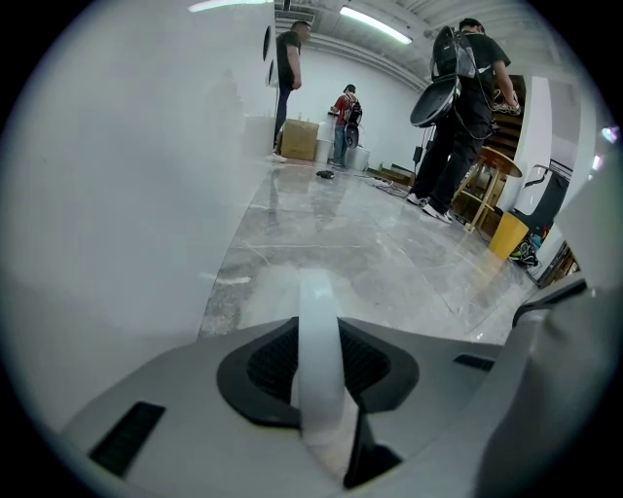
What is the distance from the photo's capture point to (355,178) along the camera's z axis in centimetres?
131.6

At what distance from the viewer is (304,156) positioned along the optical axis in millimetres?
2300

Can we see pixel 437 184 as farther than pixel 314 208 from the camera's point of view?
Yes

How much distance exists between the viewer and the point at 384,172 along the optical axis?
2.83 m

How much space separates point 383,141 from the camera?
2.71 m

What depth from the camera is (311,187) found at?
66.8cm

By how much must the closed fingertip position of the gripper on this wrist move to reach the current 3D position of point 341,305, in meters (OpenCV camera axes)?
(0.030, 0.022, 0.075)

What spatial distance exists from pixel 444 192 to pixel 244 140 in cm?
105.7

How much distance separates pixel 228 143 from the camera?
177 mm

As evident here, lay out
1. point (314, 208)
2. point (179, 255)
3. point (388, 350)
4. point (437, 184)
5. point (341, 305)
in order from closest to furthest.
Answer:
point (388, 350)
point (179, 255)
point (341, 305)
point (314, 208)
point (437, 184)

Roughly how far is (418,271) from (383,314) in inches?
6.51

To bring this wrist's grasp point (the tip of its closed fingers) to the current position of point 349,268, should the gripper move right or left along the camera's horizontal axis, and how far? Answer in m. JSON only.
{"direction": "right", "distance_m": 0.057}

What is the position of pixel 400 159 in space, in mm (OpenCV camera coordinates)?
(2137, -2177, 2919)

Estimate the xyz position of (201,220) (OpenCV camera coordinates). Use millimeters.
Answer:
(-122, -31, 138)

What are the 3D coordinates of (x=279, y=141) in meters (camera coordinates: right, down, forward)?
(-0.560, -1.876, 2.203)

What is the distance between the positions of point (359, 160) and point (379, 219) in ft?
9.06

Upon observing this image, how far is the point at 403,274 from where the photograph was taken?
0.26 metres

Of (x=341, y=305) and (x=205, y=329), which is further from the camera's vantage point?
(x=341, y=305)

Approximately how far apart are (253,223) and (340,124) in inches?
112.82

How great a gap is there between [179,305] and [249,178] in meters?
0.35

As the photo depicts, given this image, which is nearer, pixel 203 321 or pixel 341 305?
pixel 203 321

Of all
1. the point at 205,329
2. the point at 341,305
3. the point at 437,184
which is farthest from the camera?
the point at 437,184

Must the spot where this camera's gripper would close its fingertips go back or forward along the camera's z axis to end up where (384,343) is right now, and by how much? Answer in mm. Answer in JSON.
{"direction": "back", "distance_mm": 52}

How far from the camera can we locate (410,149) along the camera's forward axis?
9.059 feet

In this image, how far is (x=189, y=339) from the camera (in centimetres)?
10.3

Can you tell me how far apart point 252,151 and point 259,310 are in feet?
1.27

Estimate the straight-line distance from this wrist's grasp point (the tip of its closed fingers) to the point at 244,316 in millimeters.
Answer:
96
